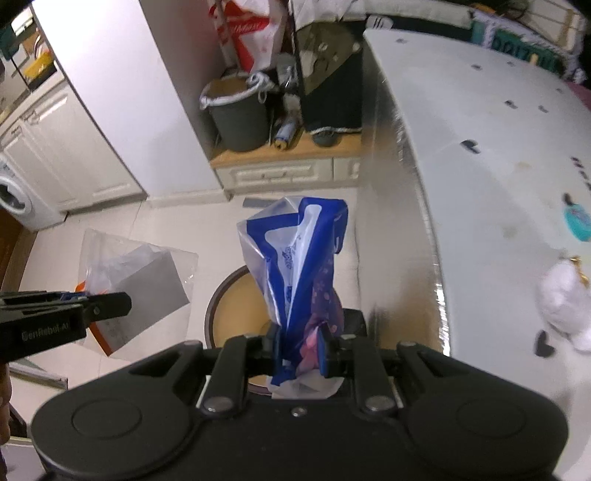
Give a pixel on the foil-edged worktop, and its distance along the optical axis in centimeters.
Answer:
(480, 185), 26.1 centimeters

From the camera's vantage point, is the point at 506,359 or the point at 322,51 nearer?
the point at 506,359

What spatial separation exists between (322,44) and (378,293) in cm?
77.7

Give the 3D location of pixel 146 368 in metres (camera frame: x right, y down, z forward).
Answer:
(-0.047, 0.033, 0.069)

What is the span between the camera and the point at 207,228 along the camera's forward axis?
1.208 meters

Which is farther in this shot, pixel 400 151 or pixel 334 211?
pixel 400 151

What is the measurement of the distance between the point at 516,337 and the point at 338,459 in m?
0.236

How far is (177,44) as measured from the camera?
26.33 inches

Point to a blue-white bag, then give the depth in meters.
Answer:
(296,259), 0.139 meters

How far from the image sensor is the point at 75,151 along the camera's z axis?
927 mm

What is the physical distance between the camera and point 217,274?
3.596 ft

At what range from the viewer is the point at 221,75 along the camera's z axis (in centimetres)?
106.1

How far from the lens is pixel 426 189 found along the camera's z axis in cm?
26.5

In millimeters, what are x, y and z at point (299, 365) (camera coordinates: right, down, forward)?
(-1, 54, 131)

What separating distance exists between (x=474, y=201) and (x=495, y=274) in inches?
3.35

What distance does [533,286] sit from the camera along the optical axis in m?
0.201

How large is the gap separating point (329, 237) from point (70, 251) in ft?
6.136

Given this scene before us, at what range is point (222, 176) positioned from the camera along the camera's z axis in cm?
114.0

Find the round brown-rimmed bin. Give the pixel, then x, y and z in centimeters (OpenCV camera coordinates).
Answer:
(236,307), at (-13.4, 10.4, 55.4)

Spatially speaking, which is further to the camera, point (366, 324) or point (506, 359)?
point (366, 324)
